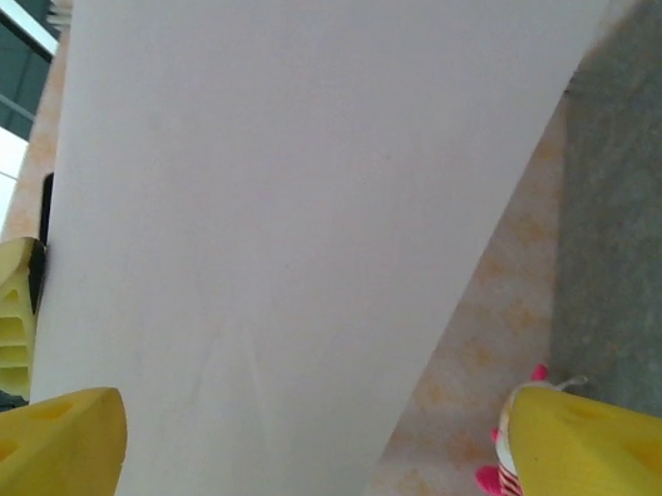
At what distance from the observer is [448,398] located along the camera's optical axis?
77.4 cm

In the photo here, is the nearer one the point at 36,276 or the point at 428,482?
the point at 36,276

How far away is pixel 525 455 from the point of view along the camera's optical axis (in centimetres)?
9.0

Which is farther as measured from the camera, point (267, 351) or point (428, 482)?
point (428, 482)

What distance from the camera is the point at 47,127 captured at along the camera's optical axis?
86.6 cm

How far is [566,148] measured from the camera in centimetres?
78.0

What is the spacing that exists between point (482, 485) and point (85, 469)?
71.7 centimetres

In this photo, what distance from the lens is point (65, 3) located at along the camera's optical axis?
85.5cm

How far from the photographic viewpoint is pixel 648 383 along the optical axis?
19.01 inches

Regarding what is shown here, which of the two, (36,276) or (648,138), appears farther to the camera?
(648,138)

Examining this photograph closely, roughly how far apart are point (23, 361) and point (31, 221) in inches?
30.77

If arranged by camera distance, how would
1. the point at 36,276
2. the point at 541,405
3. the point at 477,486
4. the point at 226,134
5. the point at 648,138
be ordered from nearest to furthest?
the point at 541,405
the point at 226,134
the point at 36,276
the point at 648,138
the point at 477,486

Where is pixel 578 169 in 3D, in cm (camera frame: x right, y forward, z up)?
(36.2, 71.9, 11.5)

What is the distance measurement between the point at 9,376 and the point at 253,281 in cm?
12.0

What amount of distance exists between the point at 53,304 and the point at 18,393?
0.176 ft

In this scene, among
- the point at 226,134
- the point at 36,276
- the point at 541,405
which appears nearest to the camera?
the point at 541,405

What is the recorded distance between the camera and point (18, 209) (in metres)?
0.85

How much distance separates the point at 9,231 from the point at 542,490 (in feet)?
3.18

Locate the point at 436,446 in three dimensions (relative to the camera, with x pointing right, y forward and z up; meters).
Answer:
(0.161, 0.765, -0.303)

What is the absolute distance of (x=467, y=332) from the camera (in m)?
0.79

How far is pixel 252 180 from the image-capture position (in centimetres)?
12.7

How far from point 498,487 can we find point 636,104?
518mm

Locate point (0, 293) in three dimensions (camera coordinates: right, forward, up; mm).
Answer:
(-112, 162, -16)
